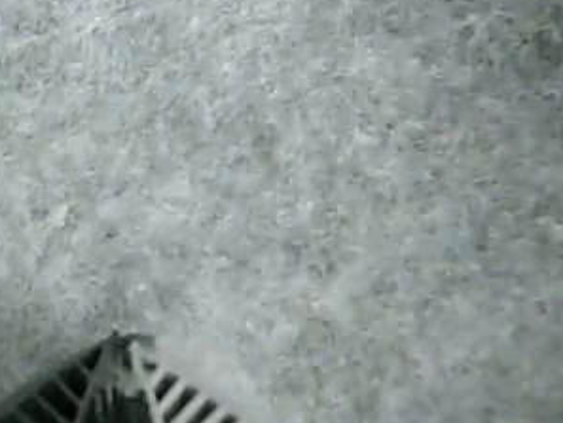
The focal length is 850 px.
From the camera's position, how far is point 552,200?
6.94 inches

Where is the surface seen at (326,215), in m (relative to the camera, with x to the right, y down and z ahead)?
(0.009, 0.001, 0.177)

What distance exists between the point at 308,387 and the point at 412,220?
0.130 feet

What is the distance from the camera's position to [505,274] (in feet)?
0.56

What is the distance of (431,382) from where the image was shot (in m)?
0.16

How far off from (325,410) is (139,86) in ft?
0.27

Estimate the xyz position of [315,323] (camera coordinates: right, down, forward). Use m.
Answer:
(0.007, 0.022, 0.168)

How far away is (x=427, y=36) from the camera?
0.627ft

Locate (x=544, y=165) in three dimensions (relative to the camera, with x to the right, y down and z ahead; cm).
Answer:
(5.2, -0.9, 17.9)

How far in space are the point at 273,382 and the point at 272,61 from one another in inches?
2.79

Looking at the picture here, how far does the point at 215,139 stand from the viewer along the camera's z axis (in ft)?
0.60

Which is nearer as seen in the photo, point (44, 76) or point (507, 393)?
point (507, 393)

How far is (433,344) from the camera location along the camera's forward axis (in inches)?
6.55

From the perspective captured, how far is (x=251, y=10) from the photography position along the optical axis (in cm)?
19.6

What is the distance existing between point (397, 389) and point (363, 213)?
0.04 m

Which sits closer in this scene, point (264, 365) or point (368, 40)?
point (264, 365)

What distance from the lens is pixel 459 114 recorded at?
0.18 meters

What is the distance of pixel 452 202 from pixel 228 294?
0.05m

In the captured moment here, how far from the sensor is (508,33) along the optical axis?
0.19 m

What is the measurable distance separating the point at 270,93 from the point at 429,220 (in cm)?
4.4
